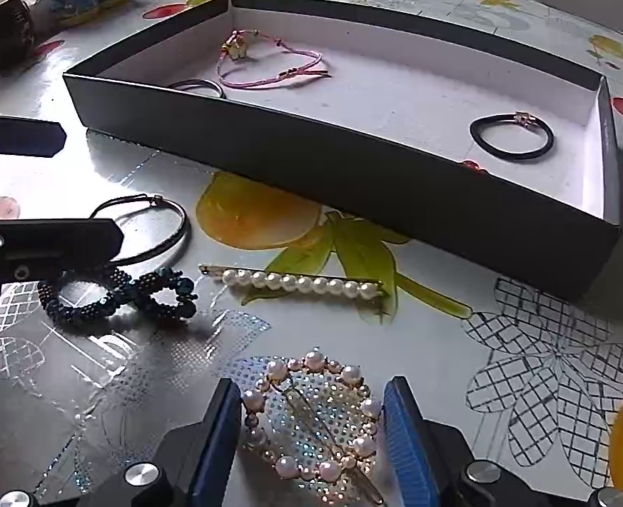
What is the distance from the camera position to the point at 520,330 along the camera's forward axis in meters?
0.145

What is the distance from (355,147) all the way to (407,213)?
3.3 cm

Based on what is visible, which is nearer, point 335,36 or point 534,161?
point 534,161

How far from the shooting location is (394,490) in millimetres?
110

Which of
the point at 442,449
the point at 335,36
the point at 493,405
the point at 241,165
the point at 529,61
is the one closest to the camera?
the point at 442,449

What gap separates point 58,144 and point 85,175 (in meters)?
0.032

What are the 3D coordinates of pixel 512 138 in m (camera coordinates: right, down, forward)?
(0.114, -0.067, 0.226)

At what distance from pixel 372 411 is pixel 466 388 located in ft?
0.114

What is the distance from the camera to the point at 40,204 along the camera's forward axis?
20.2 centimetres

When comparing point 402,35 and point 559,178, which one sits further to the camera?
point 402,35

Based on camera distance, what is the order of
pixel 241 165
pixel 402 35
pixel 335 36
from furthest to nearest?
pixel 335 36
pixel 402 35
pixel 241 165

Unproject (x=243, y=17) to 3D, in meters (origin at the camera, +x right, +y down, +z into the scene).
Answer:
(-0.056, -0.197, 0.326)

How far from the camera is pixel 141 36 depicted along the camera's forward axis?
263mm

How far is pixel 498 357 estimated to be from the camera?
0.138 m

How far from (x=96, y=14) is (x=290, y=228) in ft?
1.639

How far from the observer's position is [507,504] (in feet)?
0.204

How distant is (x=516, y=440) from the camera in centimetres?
11.7

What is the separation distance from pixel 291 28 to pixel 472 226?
0.242 meters

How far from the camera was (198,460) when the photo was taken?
0.080 m

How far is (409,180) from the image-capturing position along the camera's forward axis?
156 mm

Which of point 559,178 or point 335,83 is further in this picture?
point 335,83

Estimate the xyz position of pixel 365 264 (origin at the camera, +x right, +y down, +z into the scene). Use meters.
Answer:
(0.021, 0.004, 0.167)

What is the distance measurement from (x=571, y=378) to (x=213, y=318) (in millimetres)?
130
